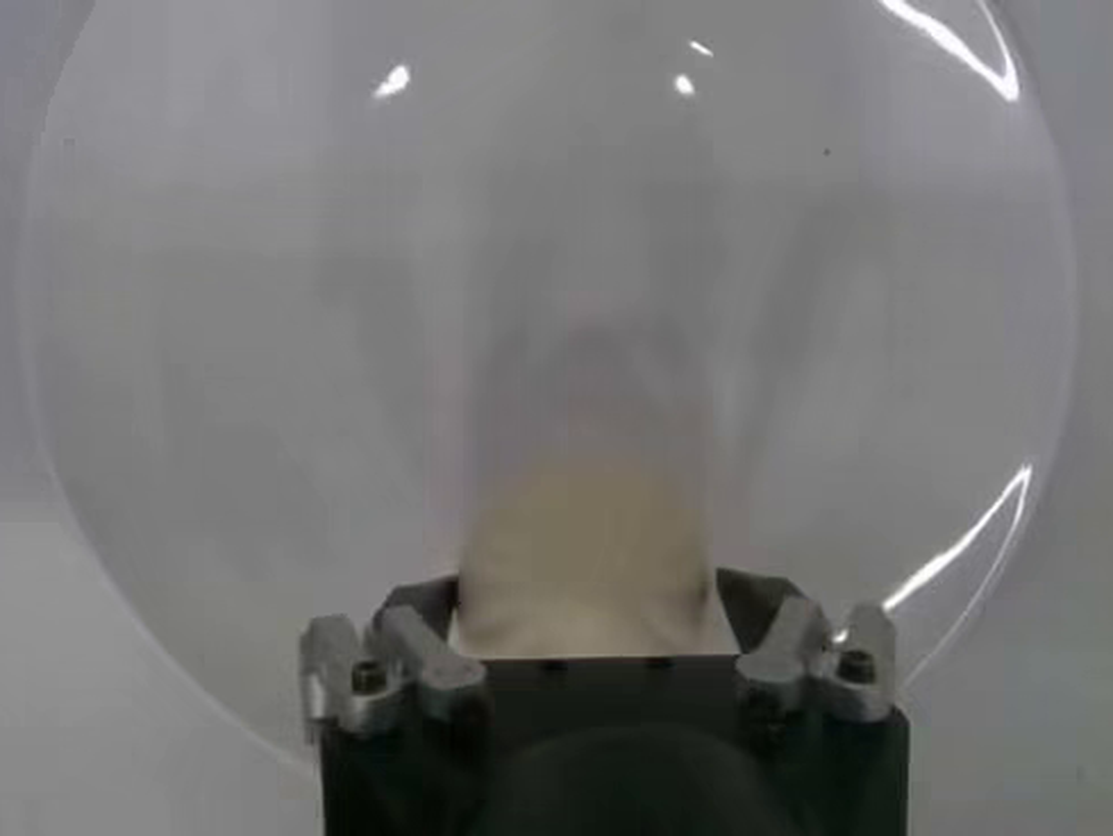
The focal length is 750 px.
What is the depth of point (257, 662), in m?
0.240
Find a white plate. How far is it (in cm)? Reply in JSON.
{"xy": [353, 189], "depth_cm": 23.9}
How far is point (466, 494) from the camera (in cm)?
24.7
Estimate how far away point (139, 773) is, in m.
0.243
